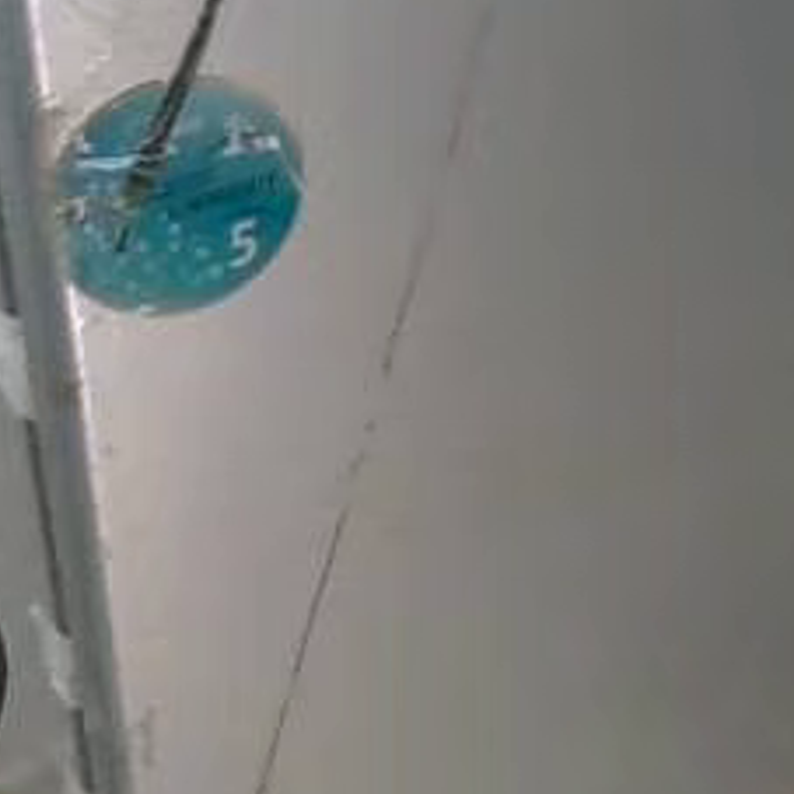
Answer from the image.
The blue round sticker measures 7.4 cm across.
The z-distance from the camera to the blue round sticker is 41.4 cm.
